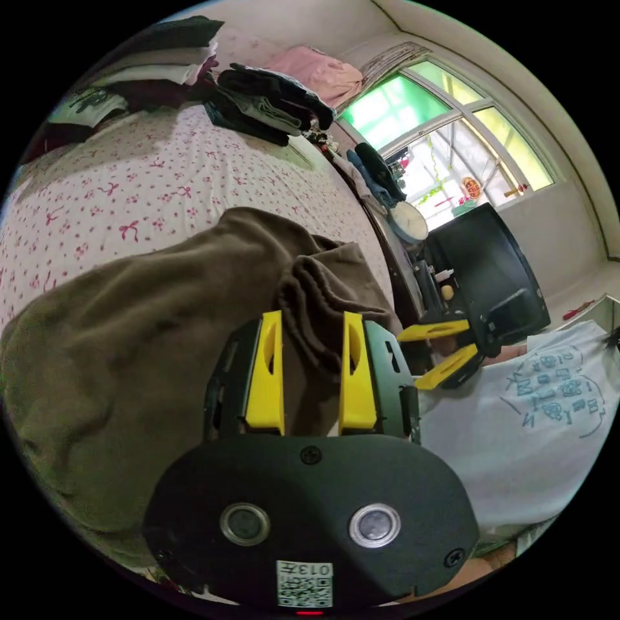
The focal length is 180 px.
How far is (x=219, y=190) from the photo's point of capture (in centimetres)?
21.8

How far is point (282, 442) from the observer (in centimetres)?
4.9

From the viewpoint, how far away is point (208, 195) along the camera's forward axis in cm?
20.2

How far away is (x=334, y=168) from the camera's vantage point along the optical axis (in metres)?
0.721

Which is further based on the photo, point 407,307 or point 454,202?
point 454,202

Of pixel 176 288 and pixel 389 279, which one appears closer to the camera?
pixel 176 288

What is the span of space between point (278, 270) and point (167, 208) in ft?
0.542

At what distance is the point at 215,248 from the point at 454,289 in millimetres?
1179

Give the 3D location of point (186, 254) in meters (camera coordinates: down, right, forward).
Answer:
(-0.057, -0.118, 0.140)

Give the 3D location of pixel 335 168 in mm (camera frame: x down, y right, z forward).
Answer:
(-729, 115, 723)

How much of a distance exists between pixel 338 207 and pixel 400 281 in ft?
1.354

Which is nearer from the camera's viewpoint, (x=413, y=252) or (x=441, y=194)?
(x=413, y=252)

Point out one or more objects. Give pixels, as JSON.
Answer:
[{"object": "dark screen", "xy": [491, 271]}, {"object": "window", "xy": [445, 142]}, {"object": "brown long pants", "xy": [148, 336]}, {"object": "pink-flowered bed sheet", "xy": [162, 174]}]

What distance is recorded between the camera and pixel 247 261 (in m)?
0.186

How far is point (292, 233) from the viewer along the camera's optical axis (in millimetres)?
255

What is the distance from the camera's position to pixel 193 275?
0.140 metres

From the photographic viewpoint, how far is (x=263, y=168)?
12.31 inches

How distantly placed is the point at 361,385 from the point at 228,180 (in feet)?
1.128
